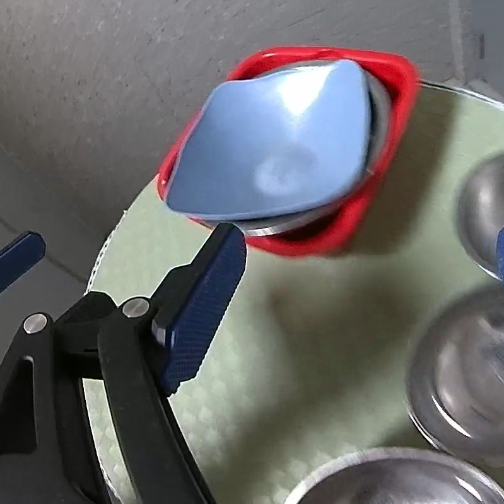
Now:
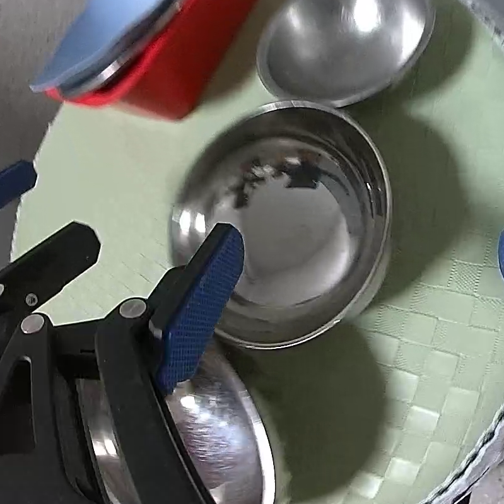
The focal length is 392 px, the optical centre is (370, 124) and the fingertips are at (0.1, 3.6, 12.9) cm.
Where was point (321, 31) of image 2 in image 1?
[499, 204]
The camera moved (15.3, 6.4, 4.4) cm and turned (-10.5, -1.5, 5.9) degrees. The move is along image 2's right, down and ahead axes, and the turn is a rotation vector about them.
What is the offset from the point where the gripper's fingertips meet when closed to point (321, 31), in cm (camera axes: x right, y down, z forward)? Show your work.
Same point in image 1: (499, 204)
Lens distortion: small
Without the rotation = (499, 204) rotated by (10.5, 1.5, -5.9) degrees = (512, 118)
Parallax in x = 512 − 321 = 191 px
Pixels from centre = 512 − 370 = 142 px
Depth = (focal length × move right − pixels from centre × move ahead) ÷ parallax = (392 × 15.3 − 142 × 4.4) ÷ 191 = (5997.6 − 624.8) ÷ 191 = 5372.8 ÷ 191 = 28.1 cm
Right of the camera ≈ -3.6 cm
Down from the camera ≈ -6.9 cm
From the fingertips = (right, down, depth) − fingertips = (-3.6, -6.9, 28.1) − (0.1, 3.6, 12.9) = (-3.7, -10.5, 15.2) cm
Would the fingertips close on that exact spot? no
